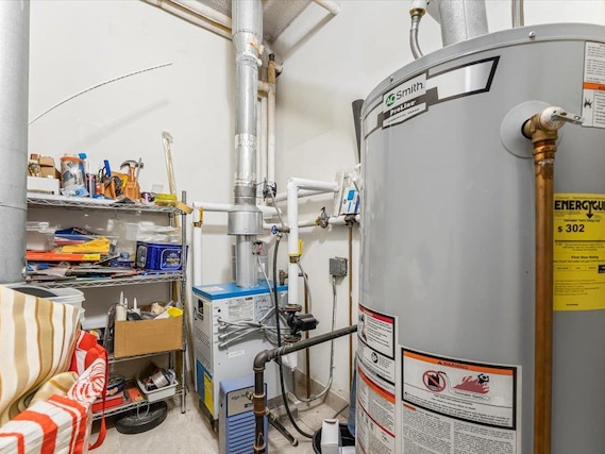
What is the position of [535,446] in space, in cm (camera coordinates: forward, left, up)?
(44, -35, -33)

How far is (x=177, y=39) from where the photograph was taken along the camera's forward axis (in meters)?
2.13

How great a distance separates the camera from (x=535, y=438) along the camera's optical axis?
1.45 ft

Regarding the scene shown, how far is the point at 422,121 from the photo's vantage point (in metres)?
0.53

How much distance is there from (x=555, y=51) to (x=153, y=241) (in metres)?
1.86

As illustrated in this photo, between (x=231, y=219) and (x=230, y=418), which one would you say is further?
(x=231, y=219)

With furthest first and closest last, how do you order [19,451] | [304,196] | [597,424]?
[304,196] → [597,424] → [19,451]

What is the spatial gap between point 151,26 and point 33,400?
2.39m

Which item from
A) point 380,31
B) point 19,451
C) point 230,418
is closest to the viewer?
point 19,451

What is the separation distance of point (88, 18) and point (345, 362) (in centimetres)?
274

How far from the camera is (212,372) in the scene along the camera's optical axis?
156 cm

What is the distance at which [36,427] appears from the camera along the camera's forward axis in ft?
1.40

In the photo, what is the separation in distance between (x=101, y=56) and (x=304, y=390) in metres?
2.66

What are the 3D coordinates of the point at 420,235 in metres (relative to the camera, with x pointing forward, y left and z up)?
(0.53, -0.21, -0.02)

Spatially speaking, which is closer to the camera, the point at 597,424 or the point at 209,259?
the point at 597,424

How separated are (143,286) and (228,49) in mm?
1982

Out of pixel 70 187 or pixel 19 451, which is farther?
pixel 70 187

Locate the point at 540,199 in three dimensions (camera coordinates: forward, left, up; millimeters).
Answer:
(434, -349, 41)

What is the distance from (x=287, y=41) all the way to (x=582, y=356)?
8.91 ft

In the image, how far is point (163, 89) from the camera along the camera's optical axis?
207cm

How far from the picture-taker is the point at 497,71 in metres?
0.48

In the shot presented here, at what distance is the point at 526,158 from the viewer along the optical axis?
46 cm

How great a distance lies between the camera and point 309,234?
2.14 meters
